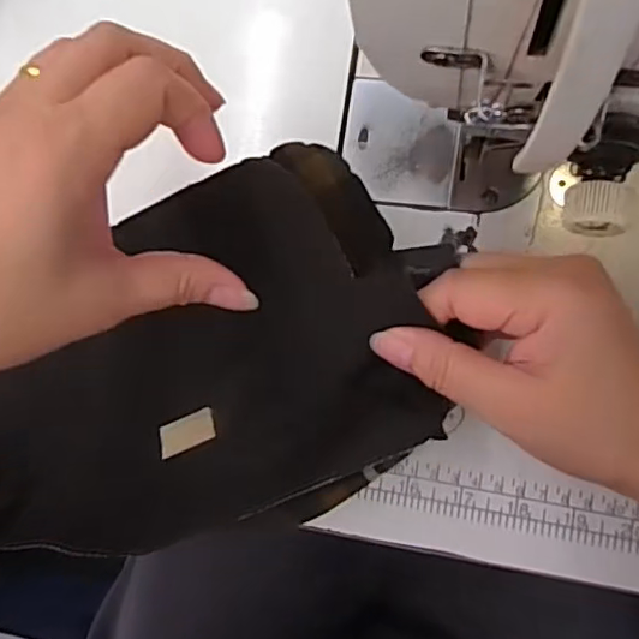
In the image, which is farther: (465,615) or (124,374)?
(465,615)

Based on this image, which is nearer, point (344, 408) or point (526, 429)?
point (526, 429)

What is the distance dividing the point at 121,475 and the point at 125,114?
0.186 meters

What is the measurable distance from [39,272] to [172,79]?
3.09 inches

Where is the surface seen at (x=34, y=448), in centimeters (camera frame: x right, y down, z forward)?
(-15.1, 6.8, 34.6)

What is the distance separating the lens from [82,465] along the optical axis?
1.110ft

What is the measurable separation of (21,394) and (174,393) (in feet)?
0.294

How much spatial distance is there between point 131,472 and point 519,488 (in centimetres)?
18.9

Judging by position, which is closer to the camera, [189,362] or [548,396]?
[548,396]

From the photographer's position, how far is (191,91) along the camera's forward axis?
0.237 m

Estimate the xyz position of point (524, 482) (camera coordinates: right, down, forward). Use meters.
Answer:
(0.096, 0.077, 0.315)

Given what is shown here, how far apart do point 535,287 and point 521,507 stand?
0.399ft

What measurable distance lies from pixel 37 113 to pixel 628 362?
8.59 inches

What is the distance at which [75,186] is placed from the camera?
212mm

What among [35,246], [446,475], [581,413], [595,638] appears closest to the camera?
[35,246]

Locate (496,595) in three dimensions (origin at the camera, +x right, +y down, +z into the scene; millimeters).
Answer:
(126, 197, 474)

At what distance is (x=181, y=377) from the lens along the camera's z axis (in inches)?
13.06

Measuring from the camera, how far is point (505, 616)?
469 mm

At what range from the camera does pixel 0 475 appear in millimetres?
343

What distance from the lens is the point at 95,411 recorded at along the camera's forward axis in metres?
0.343

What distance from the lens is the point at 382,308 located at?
0.940 ft

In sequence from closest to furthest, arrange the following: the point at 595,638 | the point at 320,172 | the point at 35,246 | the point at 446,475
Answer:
the point at 35,246 < the point at 320,172 < the point at 446,475 < the point at 595,638

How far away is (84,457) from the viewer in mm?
339
